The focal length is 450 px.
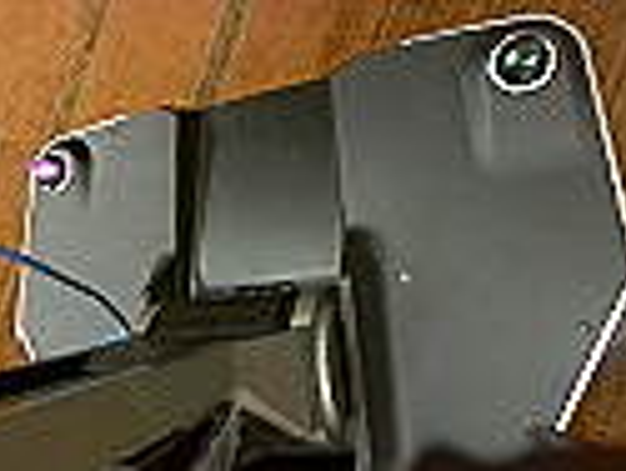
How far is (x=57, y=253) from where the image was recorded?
54.8cm

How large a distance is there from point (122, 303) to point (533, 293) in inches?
16.38

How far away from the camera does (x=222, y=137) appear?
1.798 ft

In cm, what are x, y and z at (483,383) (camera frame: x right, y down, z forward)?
(14.2, 12.4, 37.9)

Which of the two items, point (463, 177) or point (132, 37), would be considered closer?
point (463, 177)

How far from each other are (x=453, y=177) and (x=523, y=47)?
12.8 cm

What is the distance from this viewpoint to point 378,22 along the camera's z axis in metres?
0.730

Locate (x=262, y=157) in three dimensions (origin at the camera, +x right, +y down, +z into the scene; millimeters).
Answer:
(-58, -90, 525)

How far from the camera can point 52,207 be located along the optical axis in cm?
56.2

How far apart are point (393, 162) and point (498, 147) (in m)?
0.094

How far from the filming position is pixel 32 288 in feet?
1.811

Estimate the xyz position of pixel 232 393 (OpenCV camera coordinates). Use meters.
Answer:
(-0.044, 0.087, 0.248)

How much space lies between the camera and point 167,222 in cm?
50.2

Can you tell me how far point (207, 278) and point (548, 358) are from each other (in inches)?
13.54

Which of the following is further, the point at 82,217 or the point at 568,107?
the point at 82,217

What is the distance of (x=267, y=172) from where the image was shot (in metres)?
0.517

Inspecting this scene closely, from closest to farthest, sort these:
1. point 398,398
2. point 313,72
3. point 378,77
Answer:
point 398,398, point 378,77, point 313,72

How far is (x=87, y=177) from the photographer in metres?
0.553

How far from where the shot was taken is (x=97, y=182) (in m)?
0.547

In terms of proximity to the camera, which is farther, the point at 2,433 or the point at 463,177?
the point at 463,177

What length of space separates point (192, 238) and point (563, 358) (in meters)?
0.385

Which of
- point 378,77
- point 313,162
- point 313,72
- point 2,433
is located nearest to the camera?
point 2,433

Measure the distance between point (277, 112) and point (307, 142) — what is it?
60mm
